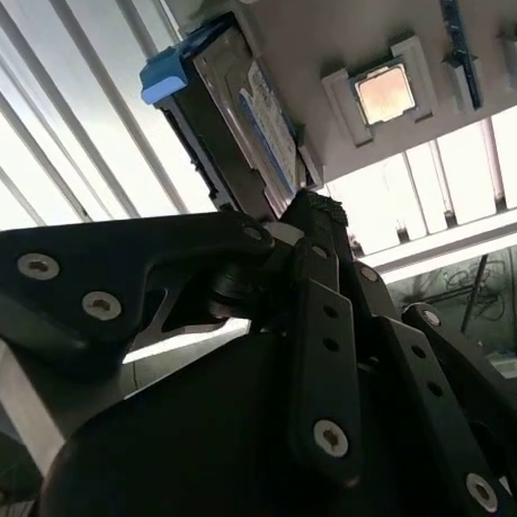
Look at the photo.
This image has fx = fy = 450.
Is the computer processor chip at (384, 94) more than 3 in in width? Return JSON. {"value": false}
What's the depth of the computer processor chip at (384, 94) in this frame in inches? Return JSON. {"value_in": 11}
